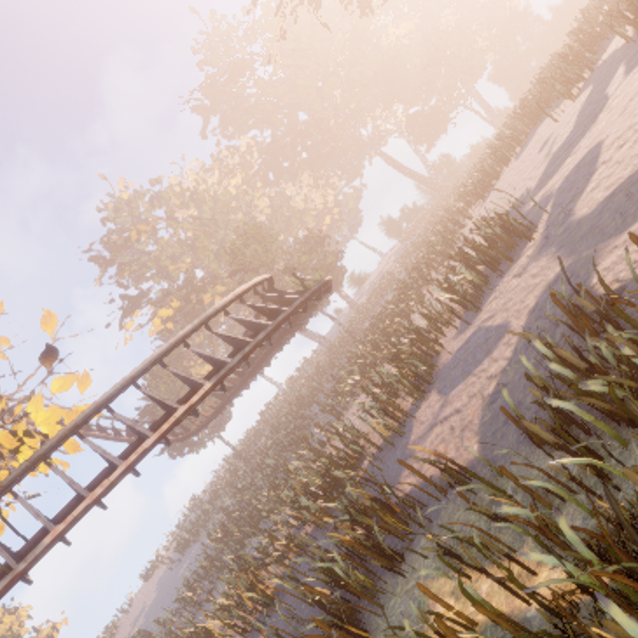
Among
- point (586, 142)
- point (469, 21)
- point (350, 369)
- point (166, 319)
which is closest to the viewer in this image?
point (586, 142)

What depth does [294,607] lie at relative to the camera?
12.7 m

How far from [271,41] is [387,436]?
60678mm

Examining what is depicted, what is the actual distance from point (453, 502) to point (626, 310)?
150 inches

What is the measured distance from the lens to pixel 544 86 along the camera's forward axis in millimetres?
24568

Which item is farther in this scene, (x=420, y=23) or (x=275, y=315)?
(x=420, y=23)

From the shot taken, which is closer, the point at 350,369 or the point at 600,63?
the point at 600,63

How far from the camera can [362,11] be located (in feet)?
105

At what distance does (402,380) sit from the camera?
13746 millimetres

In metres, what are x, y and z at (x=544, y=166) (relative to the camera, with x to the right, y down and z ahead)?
(7.37, -4.86, 17.86)

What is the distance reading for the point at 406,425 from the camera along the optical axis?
44.7 feet

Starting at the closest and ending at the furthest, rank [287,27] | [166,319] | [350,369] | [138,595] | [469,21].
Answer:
1. [350,369]
2. [166,319]
3. [138,595]
4. [287,27]
5. [469,21]

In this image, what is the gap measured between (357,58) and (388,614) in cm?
5998

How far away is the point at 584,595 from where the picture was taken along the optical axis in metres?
4.74

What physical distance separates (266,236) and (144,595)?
3775 centimetres

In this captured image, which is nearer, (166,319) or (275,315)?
(275,315)

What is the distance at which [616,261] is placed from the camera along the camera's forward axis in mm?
8863

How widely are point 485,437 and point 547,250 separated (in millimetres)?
5070

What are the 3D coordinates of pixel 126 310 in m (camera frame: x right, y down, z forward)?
(-16.91, -0.46, 53.12)

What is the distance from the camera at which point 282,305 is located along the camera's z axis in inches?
722

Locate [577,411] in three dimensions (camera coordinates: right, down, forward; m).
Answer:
(2.88, 1.04, 5.84)

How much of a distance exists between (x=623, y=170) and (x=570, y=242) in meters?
1.75

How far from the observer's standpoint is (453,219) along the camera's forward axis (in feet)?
94.5
